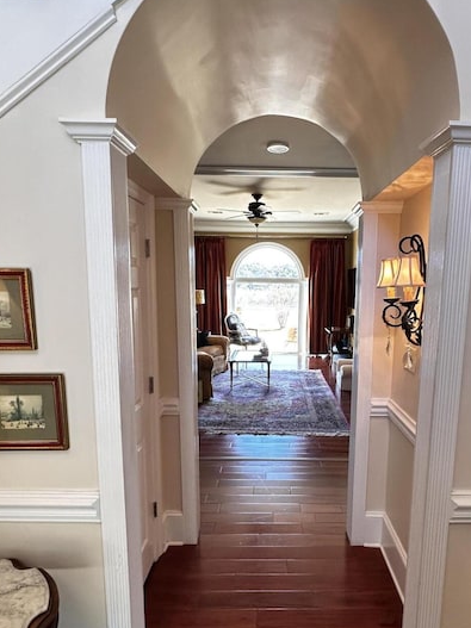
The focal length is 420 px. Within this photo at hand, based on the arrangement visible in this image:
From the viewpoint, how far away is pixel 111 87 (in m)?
1.41

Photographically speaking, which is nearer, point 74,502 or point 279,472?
point 74,502

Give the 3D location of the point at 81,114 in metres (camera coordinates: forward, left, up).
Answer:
(1.39, 0.46, 0.60)

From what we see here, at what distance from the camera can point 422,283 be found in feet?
6.12

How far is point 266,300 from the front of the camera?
9.76m

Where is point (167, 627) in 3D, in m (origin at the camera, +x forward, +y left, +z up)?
(2.05, 0.33, -1.57)

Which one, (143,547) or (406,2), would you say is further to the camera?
(143,547)

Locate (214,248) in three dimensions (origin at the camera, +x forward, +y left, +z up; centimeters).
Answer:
(943, 40, 139)

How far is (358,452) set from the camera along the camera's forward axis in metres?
2.51

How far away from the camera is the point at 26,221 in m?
1.44

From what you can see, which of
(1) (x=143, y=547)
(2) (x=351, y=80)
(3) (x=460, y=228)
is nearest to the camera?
(3) (x=460, y=228)

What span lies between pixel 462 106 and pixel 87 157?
117 cm

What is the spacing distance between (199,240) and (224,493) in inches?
265

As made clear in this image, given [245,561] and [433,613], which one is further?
[245,561]

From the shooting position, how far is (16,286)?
1448 millimetres

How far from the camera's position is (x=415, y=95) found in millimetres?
1579

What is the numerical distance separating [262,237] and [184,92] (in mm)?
7525

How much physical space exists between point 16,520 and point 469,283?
1.74 meters

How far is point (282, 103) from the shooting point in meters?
2.53

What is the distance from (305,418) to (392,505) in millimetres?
2729

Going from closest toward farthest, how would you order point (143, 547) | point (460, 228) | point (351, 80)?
point (460, 228) < point (351, 80) < point (143, 547)

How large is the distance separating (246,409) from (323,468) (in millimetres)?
1950

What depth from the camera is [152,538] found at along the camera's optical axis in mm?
2490
